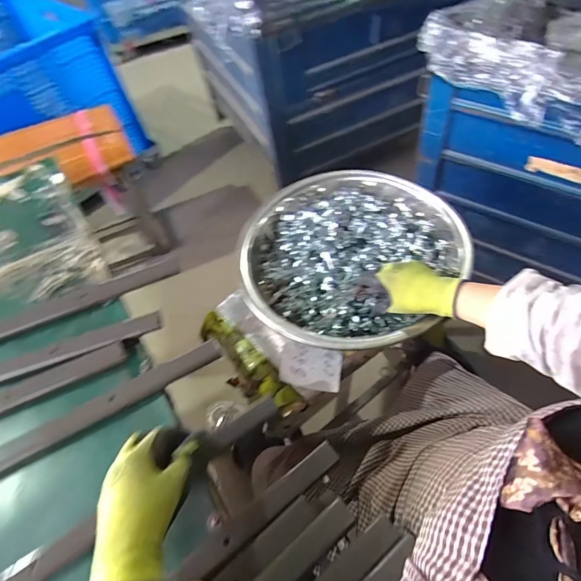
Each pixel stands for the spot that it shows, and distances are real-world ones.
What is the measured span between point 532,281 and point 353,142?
1354 mm

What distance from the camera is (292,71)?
128.0cm

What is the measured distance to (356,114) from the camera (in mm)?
1519

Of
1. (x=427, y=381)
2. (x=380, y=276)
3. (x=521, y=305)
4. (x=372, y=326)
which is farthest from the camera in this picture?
(x=427, y=381)

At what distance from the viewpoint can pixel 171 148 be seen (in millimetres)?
2452

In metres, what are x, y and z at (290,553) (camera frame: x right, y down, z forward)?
(0.001, 0.244, 0.333)

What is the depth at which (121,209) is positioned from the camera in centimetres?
163.5

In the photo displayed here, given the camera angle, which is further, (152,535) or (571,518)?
(152,535)

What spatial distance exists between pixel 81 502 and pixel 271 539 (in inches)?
10.64

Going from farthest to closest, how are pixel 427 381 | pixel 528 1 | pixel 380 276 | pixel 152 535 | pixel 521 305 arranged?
pixel 528 1 → pixel 427 381 → pixel 380 276 → pixel 521 305 → pixel 152 535

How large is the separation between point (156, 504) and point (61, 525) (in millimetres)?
218

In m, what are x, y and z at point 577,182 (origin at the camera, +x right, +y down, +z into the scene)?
(0.669, -0.250, 0.821)

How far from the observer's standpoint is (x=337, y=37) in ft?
4.248

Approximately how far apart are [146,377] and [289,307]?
0.806ft

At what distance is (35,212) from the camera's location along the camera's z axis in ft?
2.438

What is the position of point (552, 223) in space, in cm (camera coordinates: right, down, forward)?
(68.3, -17.4, 91.5)

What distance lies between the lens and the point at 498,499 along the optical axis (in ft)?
0.674

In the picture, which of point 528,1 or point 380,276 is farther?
point 528,1

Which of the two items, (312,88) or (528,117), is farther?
(312,88)

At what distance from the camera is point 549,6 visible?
128.5cm

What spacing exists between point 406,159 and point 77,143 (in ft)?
4.365

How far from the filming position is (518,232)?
3.244ft

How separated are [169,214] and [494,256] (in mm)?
1413
